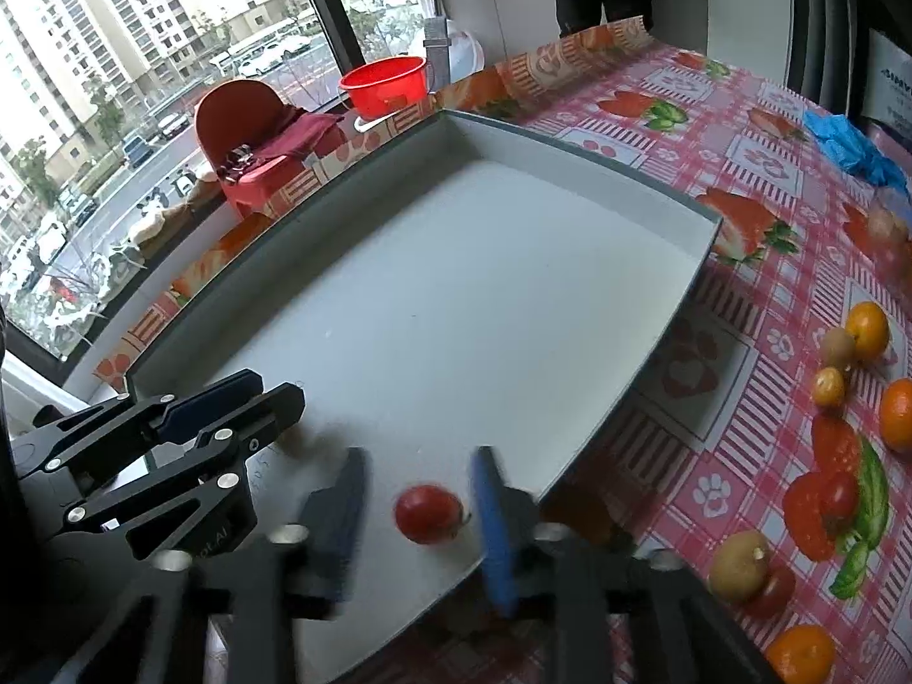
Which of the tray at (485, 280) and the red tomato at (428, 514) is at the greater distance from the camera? the tray
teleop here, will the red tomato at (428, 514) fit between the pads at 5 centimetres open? yes
